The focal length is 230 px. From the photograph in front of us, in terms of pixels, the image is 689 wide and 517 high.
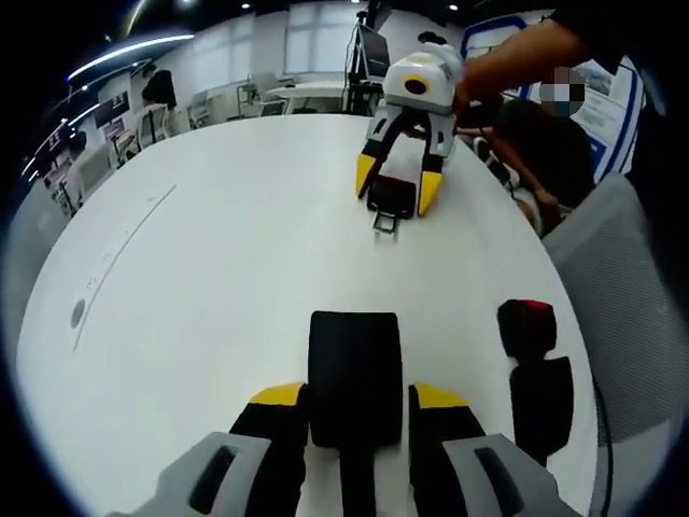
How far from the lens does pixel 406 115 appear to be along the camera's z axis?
21.7cm

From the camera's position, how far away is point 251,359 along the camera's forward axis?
13.3 centimetres

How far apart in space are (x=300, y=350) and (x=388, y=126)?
0.241 m

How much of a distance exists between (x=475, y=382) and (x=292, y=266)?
0.554ft

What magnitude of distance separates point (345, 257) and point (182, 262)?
0.533 ft

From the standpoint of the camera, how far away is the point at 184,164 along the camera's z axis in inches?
12.94

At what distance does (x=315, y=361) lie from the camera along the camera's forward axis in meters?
0.108

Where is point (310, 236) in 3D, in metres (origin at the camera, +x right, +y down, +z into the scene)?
(-0.042, -0.037, 0.207)

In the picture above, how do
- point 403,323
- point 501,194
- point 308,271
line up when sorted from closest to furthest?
point 403,323 → point 308,271 → point 501,194

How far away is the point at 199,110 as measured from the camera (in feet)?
8.014

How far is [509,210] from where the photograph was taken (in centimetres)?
28.5

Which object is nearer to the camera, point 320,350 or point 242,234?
point 320,350

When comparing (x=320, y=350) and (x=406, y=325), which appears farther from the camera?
(x=406, y=325)

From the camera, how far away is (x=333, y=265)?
188 millimetres

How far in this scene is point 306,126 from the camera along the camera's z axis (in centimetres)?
44.8

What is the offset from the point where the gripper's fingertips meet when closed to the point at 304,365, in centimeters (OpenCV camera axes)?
(-3.6, -0.1, 2.0)

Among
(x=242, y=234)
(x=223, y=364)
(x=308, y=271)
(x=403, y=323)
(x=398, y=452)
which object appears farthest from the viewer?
(x=242, y=234)

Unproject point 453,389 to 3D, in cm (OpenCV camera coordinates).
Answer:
(6.6, 7.6, 13.0)

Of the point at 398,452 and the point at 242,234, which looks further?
the point at 242,234

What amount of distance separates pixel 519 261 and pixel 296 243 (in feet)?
0.801

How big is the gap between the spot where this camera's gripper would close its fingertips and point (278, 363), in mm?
57

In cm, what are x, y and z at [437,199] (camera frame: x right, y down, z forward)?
(10.6, -9.8, 26.9)

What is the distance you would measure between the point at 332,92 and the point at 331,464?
6.272 feet

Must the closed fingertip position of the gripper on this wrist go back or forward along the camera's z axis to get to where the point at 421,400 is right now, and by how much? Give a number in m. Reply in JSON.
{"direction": "back", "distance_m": 0.030}

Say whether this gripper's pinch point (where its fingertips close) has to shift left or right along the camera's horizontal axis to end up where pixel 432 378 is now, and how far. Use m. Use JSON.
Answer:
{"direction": "right", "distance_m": 0.048}

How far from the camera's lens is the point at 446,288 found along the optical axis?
0.598 ft

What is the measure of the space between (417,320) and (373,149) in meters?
0.183
